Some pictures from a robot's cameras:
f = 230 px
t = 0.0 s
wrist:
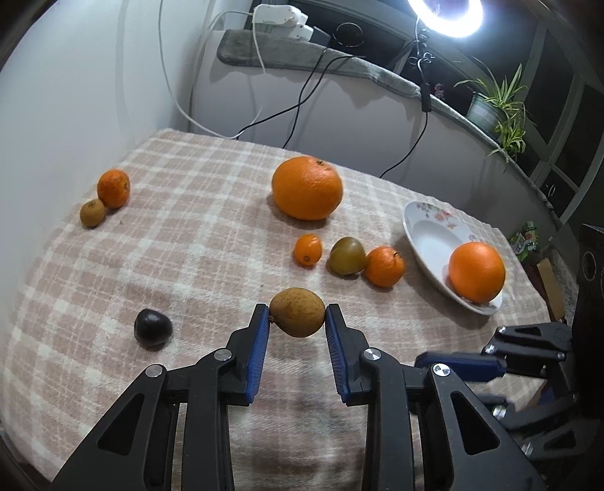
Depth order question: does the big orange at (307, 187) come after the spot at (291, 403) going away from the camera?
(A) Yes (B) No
A

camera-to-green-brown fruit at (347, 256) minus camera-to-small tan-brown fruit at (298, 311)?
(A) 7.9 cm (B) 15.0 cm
A

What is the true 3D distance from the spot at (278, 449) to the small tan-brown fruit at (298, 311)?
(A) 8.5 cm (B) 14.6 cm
A

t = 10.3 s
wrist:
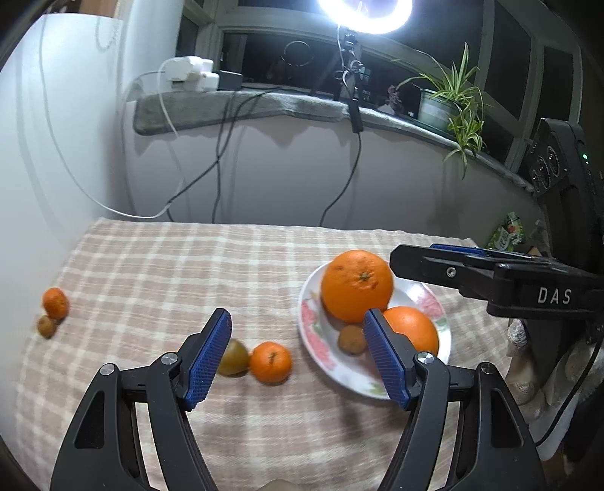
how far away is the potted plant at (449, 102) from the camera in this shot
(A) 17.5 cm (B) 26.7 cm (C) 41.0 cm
C

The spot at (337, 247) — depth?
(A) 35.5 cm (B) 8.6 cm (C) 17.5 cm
A

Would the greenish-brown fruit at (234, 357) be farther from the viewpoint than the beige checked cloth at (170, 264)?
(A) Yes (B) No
B

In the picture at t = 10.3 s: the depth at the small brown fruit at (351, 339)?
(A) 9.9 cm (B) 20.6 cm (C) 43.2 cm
B

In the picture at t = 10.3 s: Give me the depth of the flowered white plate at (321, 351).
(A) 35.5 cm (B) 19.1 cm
B

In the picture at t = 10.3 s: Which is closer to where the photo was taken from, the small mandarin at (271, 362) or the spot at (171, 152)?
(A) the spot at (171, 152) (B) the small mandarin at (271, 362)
B

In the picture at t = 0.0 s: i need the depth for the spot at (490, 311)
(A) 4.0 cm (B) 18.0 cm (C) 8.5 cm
B

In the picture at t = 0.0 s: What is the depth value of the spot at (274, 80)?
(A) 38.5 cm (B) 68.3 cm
A

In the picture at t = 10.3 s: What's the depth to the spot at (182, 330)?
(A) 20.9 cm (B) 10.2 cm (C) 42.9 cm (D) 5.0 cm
A

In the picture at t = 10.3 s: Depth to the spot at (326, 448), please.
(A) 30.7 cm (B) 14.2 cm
B

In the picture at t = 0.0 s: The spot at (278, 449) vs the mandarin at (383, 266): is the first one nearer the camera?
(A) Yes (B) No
A

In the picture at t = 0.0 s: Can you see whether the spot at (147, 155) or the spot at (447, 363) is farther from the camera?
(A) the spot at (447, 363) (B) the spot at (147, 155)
B

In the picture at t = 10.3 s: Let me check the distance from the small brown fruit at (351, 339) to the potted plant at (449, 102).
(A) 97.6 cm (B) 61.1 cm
B

